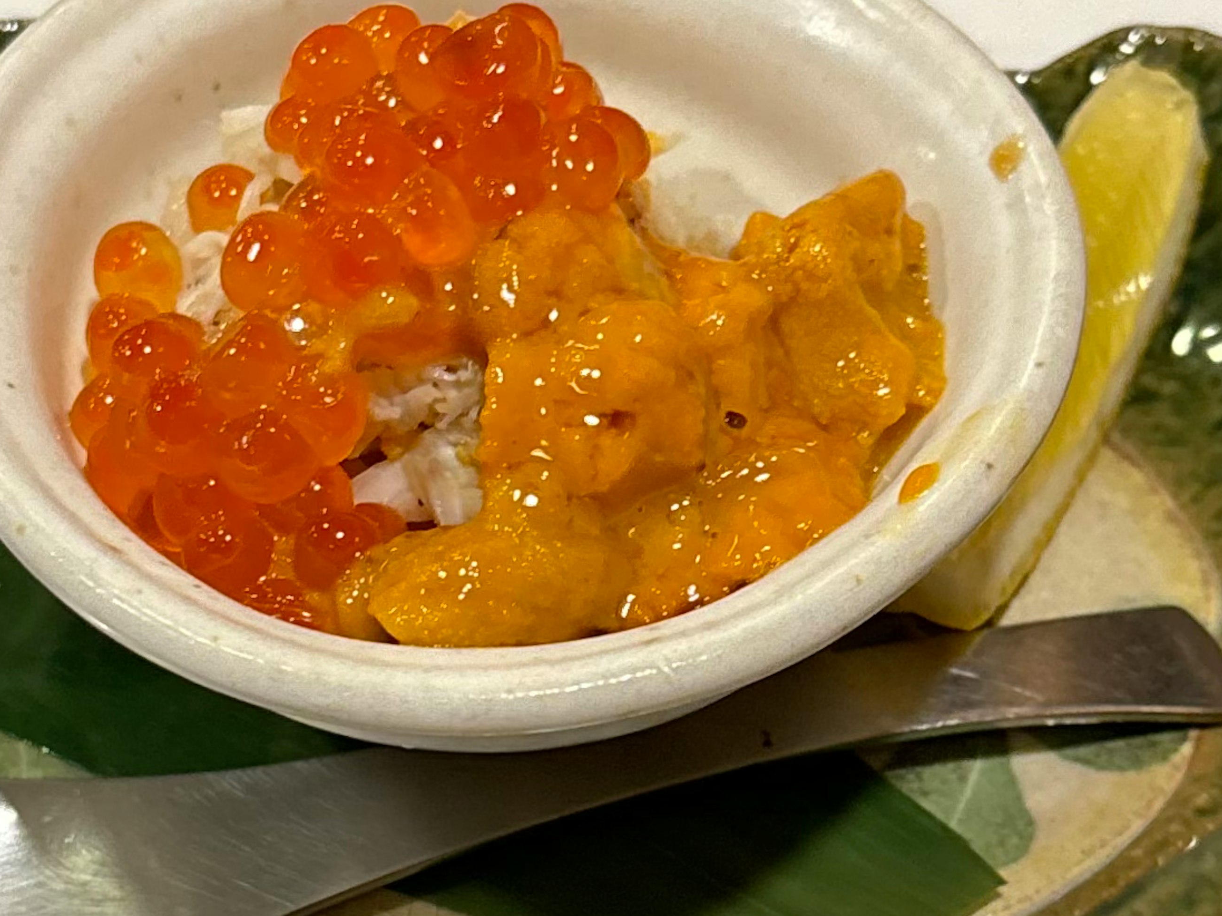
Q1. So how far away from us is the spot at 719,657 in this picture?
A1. 14.3 centimeters

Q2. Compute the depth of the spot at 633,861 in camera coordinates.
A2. 17.0 centimeters

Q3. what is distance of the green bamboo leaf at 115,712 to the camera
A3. 17.6 centimeters

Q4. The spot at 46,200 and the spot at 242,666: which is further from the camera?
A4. the spot at 46,200

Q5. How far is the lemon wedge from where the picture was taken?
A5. 18.6 centimeters

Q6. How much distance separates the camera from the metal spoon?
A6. 16.6 centimeters

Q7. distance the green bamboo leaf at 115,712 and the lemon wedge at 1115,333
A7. 8.8 centimeters

